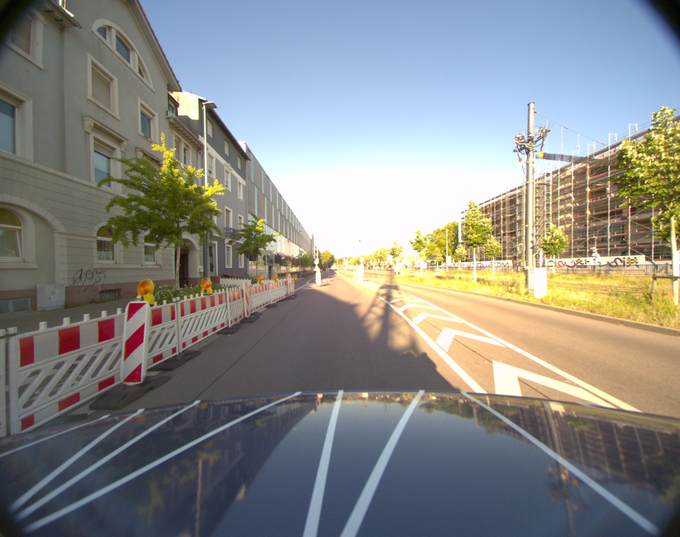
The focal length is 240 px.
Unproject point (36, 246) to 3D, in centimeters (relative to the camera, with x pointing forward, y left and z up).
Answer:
(846, 1082, 89)

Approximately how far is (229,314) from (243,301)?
0.98 metres

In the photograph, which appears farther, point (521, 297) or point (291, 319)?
point (521, 297)

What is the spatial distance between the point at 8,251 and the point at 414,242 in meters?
27.3

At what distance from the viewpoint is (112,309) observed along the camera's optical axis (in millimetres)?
9800

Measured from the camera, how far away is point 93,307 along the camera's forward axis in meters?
10.1

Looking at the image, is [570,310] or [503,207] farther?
[503,207]

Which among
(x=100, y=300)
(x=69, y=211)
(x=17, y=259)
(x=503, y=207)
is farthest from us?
(x=503, y=207)

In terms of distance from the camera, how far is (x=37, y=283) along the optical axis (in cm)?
849

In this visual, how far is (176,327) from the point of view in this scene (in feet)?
13.8

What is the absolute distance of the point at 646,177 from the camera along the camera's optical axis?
6.90 m

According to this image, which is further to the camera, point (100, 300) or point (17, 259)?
point (100, 300)

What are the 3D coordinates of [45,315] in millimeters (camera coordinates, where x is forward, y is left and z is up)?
(8431, 10437, -1548)

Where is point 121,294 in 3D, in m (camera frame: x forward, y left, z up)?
(11.66, 10.73, -1.13)

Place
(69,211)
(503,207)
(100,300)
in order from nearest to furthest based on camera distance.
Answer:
1. (69,211)
2. (100,300)
3. (503,207)

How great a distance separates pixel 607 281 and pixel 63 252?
3564cm

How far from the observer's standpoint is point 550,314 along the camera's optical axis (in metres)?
7.63

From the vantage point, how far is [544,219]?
49.1 meters

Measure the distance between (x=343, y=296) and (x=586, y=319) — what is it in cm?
1016

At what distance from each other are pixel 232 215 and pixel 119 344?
952 inches

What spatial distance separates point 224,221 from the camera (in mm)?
23006

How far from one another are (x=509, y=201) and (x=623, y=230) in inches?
1229

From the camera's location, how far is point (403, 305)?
10.3 meters
